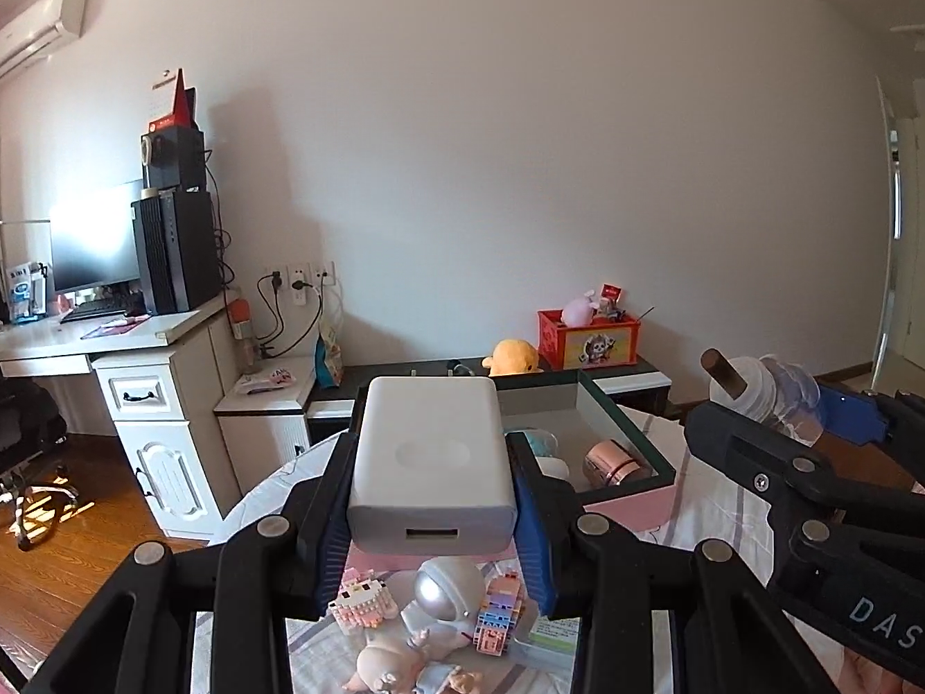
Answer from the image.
(1) Working left-to-right across the frame, which of the computer monitor and the white rectangular plastic charger block at (432, 471) gets handled last, the computer monitor or the white rectangular plastic charger block at (432, 471)?
A) the white rectangular plastic charger block
B) the computer monitor
Solution: A
(2) If the gripper were lined up over the computer monitor but meant to reach the white rectangular plastic charger block at (432, 471), which way should it shift in the image, left or right?
A) right
B) left
Solution: A
(3) If pixel size alone were used to judge real size, would that method overestimate or underestimate the white rectangular plastic charger block at (432, 471) relative to the computer monitor?
A) underestimate
B) overestimate
Solution: B
(4) A shout from the camera bounces off each object. Which of the white rectangular plastic charger block at (432, 471) or the computer monitor sends its echo back slower?
A) the computer monitor
B) the white rectangular plastic charger block
Solution: A
